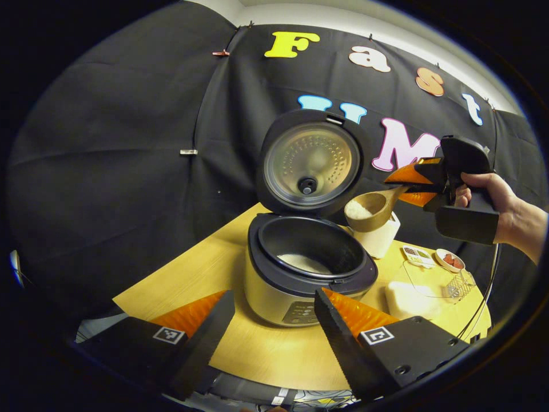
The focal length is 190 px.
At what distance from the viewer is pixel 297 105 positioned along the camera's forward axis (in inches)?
29.44

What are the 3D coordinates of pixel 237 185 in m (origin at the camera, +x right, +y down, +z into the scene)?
(-0.186, -0.117, 0.904)

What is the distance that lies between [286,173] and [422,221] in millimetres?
858

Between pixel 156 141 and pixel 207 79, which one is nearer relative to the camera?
pixel 156 141

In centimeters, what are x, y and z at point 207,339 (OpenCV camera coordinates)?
(-3.9, 8.8, 7.4)

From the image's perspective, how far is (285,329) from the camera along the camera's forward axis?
0.268 metres

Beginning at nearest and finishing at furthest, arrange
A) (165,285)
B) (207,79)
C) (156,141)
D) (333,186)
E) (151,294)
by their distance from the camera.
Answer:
(151,294), (165,285), (333,186), (156,141), (207,79)

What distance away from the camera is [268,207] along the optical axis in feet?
1.333

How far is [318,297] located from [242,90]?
1008 millimetres

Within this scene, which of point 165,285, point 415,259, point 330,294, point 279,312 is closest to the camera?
point 330,294

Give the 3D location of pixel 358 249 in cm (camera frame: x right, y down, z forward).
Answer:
(16.8, 9.7, 32.8)

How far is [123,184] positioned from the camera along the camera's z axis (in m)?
0.520

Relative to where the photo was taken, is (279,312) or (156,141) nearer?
(279,312)

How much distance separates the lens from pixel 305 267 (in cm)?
39.1

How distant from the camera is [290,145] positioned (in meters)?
0.335

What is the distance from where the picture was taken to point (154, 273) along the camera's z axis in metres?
0.327

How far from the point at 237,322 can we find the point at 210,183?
0.793 metres

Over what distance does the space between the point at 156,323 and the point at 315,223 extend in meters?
0.377

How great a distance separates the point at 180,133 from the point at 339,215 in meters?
0.891

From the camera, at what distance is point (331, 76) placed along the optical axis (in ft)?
2.154

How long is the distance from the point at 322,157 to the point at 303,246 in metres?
0.235

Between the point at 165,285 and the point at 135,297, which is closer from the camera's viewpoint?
the point at 135,297

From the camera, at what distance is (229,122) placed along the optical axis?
828 mm
